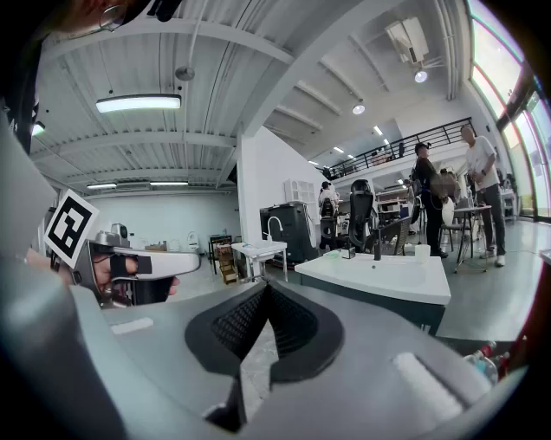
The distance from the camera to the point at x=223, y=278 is 8 ft.
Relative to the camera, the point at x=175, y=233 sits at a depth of 13 ft.
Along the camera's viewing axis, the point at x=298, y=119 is 18 ft out.
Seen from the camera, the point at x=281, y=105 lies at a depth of 16 ft.
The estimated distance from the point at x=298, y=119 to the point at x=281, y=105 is 4 ft.
